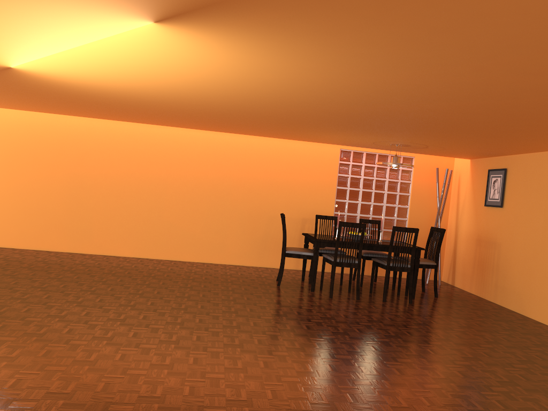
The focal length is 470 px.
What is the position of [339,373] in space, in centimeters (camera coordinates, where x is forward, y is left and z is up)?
(282, -39, -100)

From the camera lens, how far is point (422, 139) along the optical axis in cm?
488

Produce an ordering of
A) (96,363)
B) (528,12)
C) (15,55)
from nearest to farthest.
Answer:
(528,12) < (96,363) < (15,55)

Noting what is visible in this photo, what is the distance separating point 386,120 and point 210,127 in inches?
91.8

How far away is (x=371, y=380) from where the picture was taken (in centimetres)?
276

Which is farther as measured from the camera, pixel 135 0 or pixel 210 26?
pixel 210 26

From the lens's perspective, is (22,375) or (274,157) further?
(274,157)

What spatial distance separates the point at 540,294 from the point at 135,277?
163 inches

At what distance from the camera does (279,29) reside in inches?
77.8

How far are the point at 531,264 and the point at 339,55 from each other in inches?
149

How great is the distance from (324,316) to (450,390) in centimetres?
153

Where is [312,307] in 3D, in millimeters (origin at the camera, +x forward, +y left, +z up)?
(4420, -356, -950)

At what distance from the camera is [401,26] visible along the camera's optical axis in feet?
5.95

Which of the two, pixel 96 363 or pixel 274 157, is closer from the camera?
pixel 96 363

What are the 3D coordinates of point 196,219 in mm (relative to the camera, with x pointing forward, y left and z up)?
(6340, 1033, -182)

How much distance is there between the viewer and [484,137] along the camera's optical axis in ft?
14.3

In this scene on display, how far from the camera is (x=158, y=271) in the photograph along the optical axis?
17.9 feet

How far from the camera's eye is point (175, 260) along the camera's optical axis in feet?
20.7

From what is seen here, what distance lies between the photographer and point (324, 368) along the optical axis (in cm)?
287

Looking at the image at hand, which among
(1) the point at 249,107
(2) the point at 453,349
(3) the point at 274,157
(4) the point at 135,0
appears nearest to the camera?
(4) the point at 135,0

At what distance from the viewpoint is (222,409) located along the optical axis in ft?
7.31

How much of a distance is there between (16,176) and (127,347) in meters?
4.12

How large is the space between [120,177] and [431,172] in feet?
14.0
